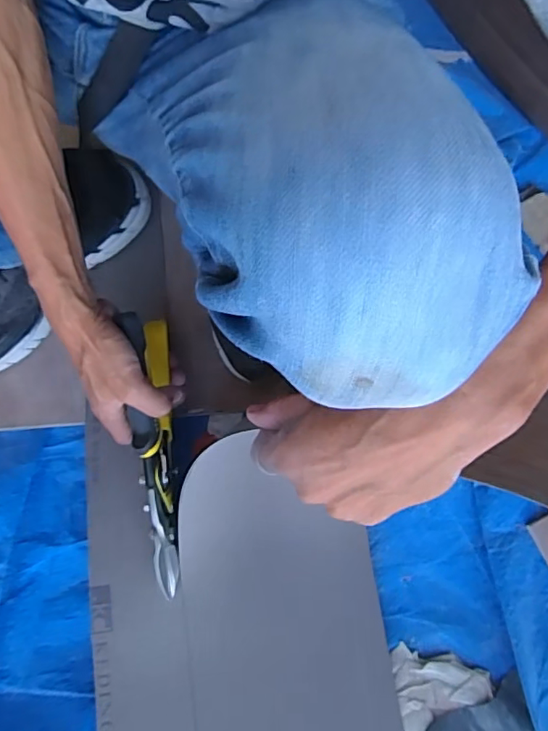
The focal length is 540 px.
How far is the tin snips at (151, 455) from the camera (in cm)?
47.2
